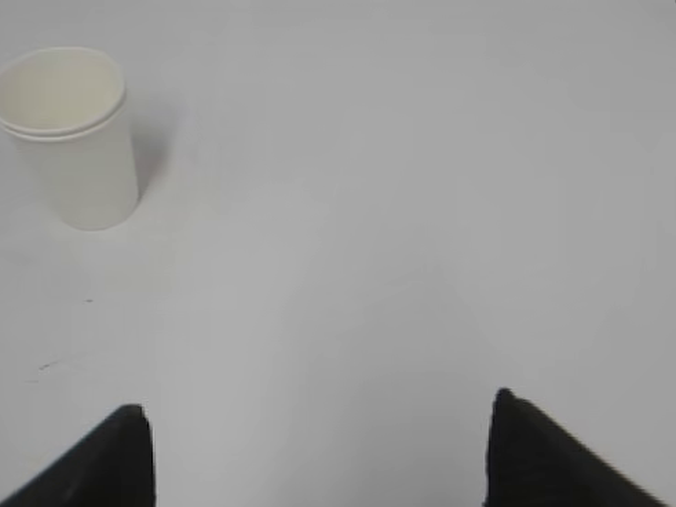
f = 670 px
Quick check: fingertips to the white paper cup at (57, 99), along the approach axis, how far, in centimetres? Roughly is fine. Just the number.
32
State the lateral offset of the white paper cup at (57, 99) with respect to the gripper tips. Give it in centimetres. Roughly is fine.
left: 15
